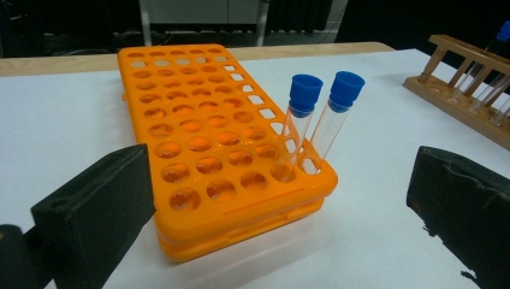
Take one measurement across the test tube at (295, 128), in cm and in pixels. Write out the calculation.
Physical size: about 1.4 cm
Edges: (283, 125), (306, 131)
Size in the image = sqrt((306 - 283)^2 + (131 - 125)^2) = 24 px
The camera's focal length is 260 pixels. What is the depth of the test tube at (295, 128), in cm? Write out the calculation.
Depth = focal length * physical size / size in the image = 260 * 1.4 / 24 = 15.2 cm
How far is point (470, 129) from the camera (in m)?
0.364
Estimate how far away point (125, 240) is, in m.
0.072
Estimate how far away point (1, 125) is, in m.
0.241
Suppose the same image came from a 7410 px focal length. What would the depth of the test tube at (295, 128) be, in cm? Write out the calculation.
Depth = focal length * physical size / size in the image = 7410 * 1.4 / 24 = 432.2 cm
